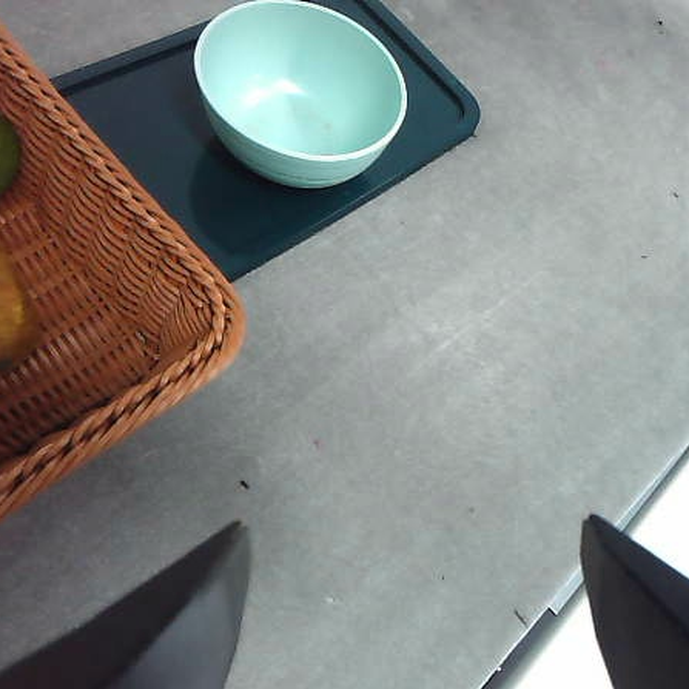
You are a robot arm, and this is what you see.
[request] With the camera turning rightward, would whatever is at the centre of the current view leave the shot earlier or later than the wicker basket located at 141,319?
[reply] later
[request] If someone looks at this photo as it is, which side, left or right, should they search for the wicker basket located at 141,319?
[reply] left
